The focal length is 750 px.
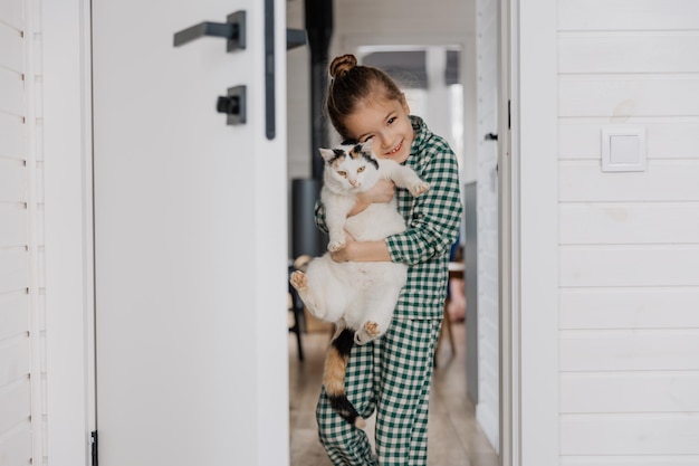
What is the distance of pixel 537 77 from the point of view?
6.09 ft

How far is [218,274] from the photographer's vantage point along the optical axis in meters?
1.49

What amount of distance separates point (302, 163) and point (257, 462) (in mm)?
4959

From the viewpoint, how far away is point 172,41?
5.22 feet

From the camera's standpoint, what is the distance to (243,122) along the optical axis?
1386 millimetres

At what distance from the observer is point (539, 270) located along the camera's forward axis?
187cm

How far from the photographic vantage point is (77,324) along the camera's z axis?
1.87m

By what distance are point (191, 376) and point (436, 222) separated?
29.8 inches

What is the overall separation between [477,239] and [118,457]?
2.05 m

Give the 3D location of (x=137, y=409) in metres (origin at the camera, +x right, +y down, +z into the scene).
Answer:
(-0.49, 0.41, 1.74)

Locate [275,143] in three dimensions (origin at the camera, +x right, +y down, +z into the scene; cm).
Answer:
(-14, -17, 139)

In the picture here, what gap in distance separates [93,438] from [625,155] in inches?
59.7

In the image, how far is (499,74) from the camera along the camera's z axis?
204 centimetres

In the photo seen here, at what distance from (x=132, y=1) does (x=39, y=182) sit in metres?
0.51

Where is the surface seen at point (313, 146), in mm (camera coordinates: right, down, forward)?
(-293, -693, 6043)

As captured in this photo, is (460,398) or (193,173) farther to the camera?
(460,398)

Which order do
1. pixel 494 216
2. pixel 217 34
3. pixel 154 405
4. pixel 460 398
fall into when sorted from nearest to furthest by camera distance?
pixel 217 34, pixel 154 405, pixel 494 216, pixel 460 398

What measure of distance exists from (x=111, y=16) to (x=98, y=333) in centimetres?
78

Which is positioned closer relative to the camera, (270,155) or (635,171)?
(270,155)

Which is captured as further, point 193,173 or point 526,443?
point 526,443

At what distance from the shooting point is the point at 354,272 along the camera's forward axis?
1967 millimetres

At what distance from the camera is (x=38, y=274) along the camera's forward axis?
1867mm

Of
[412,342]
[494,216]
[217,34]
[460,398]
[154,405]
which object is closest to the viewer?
[217,34]
